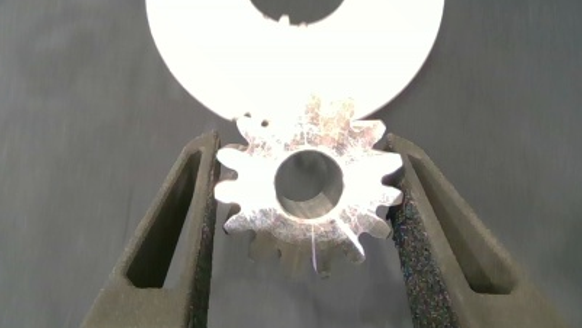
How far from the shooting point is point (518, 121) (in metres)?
0.229

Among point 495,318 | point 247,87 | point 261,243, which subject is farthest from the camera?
point 247,87

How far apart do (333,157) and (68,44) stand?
172mm

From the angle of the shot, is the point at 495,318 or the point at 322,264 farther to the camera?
the point at 322,264

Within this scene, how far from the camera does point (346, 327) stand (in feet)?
0.707

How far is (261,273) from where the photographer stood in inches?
8.46

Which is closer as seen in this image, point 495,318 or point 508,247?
point 495,318

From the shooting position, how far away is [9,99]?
21.3cm

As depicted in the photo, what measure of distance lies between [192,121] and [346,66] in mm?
75

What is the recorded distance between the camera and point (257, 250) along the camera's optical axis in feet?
0.344

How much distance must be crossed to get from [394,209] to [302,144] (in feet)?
0.095

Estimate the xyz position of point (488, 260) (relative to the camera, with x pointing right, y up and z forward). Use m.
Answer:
(0.035, -0.017, 0.087)

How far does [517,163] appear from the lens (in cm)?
22.7

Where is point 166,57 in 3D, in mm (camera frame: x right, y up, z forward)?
(-57, 49, 212)

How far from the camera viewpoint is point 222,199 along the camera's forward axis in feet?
0.337

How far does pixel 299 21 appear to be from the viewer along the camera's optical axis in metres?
0.224

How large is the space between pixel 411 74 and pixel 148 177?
0.130 meters
